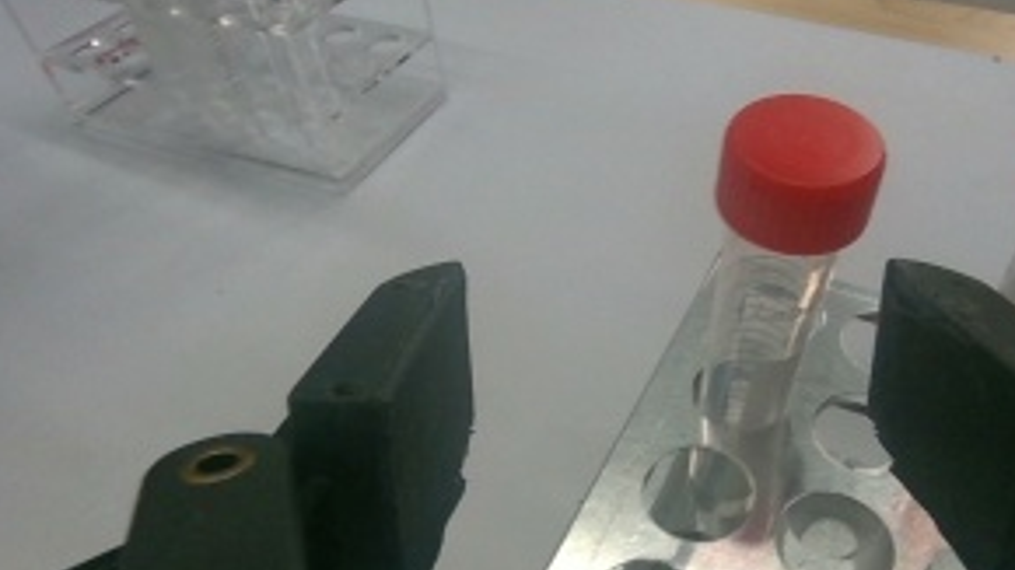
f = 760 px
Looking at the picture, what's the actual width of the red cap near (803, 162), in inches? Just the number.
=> 0.8
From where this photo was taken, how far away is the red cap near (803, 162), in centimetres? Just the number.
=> 9.4
